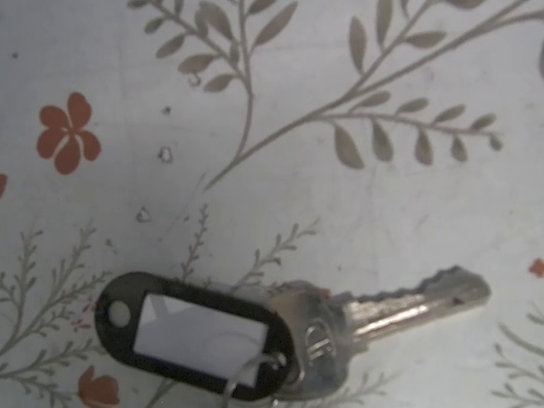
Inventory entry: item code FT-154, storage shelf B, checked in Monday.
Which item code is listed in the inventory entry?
FT-154
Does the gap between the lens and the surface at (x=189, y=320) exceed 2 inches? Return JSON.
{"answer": true}
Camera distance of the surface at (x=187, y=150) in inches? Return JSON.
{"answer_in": 4}
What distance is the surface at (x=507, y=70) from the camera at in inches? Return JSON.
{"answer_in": 4}
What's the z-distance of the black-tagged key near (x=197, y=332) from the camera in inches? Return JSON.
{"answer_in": 4}
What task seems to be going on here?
Unclear; no action is visible
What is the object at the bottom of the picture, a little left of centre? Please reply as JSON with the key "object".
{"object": "black key tag with a blank white label"}
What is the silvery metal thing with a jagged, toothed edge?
A key
